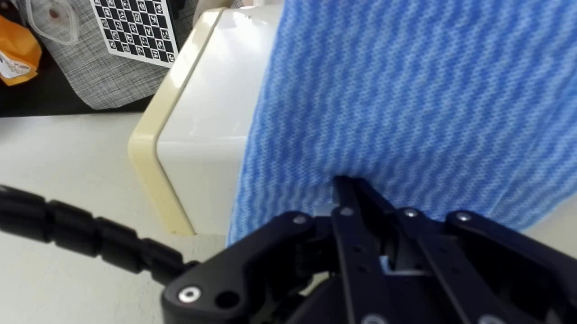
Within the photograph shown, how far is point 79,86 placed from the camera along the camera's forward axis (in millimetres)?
724

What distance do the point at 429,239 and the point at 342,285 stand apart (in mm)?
33

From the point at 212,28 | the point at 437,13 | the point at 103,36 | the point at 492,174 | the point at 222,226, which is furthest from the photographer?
the point at 103,36

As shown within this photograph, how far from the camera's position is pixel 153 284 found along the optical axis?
37.9 cm

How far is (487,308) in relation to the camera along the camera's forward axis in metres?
0.072

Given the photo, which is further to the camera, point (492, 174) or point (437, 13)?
point (492, 174)

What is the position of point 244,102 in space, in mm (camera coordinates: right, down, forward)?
(-27, -36, 195)

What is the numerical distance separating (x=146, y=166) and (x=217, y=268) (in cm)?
12.0

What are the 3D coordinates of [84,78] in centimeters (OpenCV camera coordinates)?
(-44.2, -18.2, 71.0)

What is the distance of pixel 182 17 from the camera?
583 millimetres

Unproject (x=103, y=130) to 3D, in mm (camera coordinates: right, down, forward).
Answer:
(-400, -70, 708)

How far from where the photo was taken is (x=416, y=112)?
5.67 inches

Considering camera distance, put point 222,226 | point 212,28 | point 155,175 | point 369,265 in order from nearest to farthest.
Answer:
point 369,265 → point 155,175 → point 222,226 → point 212,28

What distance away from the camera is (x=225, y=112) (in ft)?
0.629

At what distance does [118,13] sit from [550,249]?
0.679 meters

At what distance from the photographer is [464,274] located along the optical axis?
8.6 centimetres

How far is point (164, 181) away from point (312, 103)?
106mm

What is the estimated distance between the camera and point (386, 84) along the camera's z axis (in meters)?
0.140

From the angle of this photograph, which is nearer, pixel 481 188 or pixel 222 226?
pixel 481 188

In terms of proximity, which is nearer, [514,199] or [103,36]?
[514,199]

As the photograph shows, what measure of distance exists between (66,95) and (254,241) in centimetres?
84.0

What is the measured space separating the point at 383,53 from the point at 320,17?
0.098 ft

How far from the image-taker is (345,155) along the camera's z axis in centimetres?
15.5
